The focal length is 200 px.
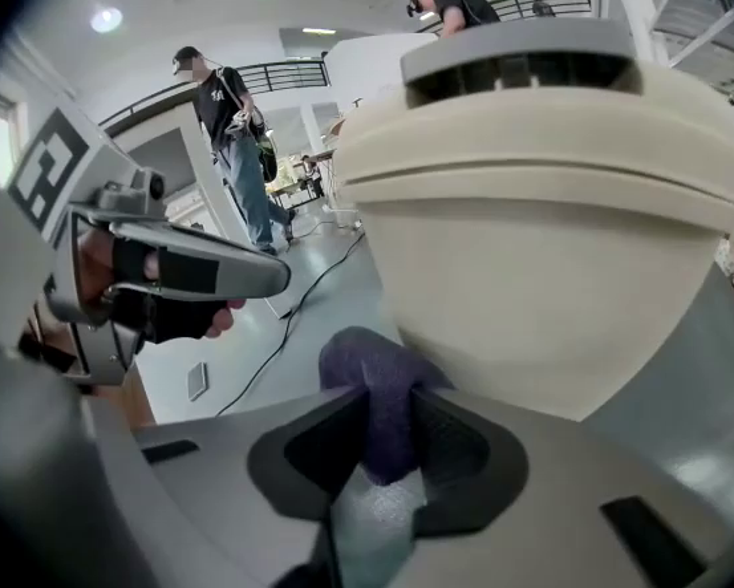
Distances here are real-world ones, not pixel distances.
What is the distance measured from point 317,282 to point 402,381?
81.8 centimetres

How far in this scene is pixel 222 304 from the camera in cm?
13.8

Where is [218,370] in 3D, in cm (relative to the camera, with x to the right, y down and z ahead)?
(-50.8, 26.2, 58.4)

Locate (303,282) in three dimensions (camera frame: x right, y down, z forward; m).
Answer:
(-0.299, -0.055, 0.923)

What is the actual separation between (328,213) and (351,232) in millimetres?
1150

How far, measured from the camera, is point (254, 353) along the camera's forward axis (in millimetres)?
603

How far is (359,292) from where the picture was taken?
720 millimetres

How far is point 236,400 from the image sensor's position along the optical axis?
1.508 feet

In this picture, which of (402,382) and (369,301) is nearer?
(402,382)

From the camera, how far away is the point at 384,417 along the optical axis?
9.8 cm

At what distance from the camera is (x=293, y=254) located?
4.353 feet

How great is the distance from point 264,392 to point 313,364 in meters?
0.152

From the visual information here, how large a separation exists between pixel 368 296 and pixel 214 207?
54.9 centimetres

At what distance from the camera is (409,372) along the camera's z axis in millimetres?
104

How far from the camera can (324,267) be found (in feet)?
3.257

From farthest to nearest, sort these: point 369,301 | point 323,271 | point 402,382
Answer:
point 323,271 > point 369,301 > point 402,382
